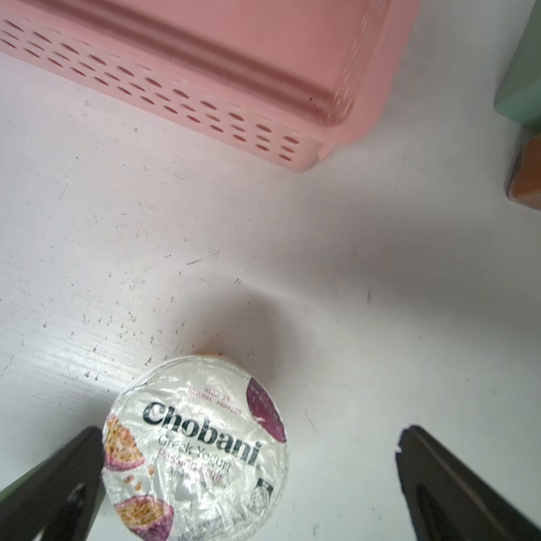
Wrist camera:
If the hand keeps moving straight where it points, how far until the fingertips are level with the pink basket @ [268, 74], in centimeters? 17.5 cm
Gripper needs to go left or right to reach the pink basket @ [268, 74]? Right
